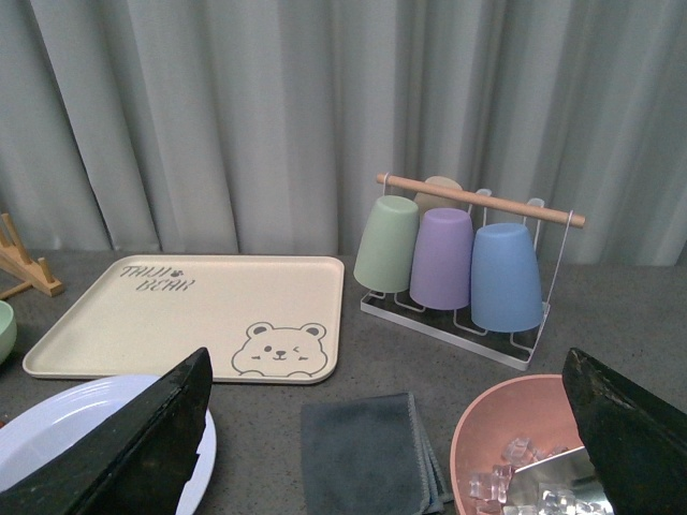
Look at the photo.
<question>Find how much the grey cloth at (365, 451) is above or below the end effector axis, per the wrist camera. Answer in centimeters.</question>
<answer>down: 28.4</answer>
<question>Tell me the along-axis distance from the gripper's tips to the grey cloth at (365, 451). Answer in centimeters. Digits only.</question>
<answer>18.2</answer>
